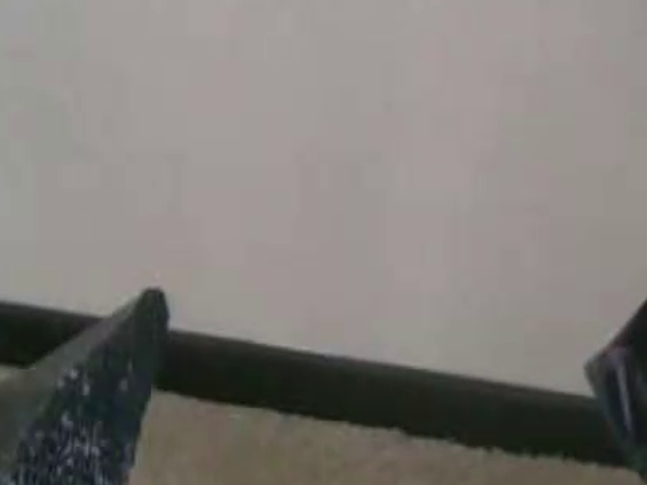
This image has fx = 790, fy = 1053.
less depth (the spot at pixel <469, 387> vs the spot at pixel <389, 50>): The spot at pixel <389, 50>
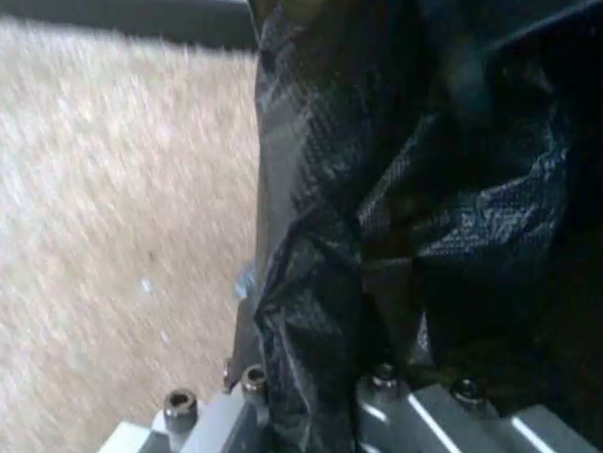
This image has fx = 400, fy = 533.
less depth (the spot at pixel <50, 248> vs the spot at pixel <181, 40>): The spot at pixel <50, 248>
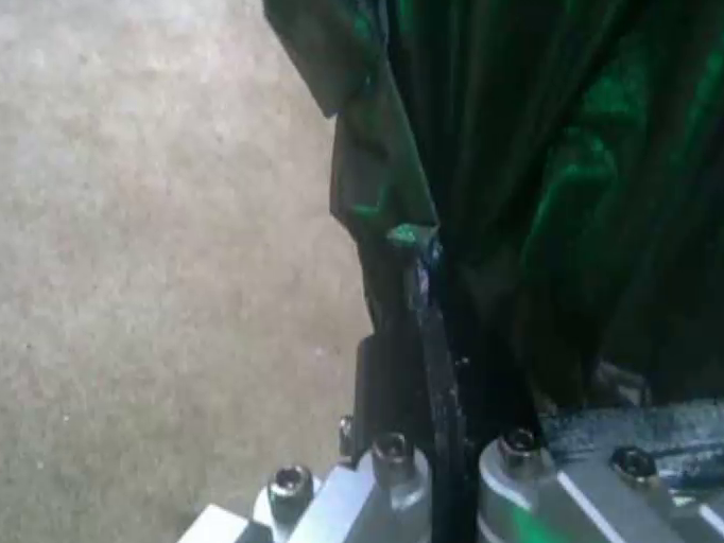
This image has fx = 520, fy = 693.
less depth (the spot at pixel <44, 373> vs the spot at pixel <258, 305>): The spot at pixel <44, 373>
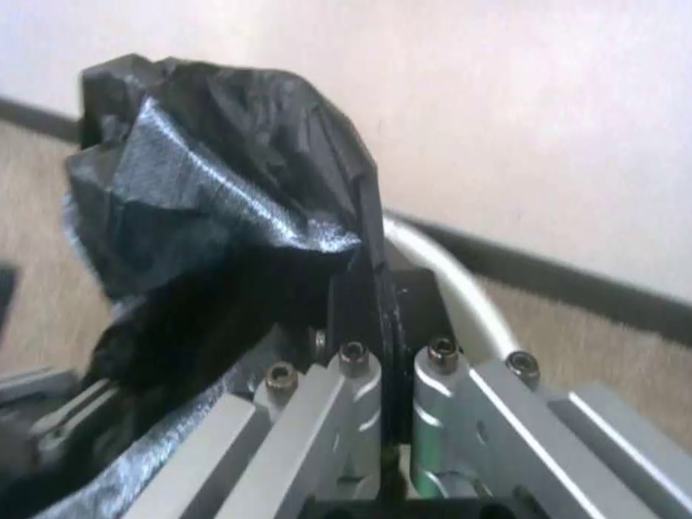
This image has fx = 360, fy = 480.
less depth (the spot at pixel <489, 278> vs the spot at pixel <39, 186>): The spot at pixel <489, 278>
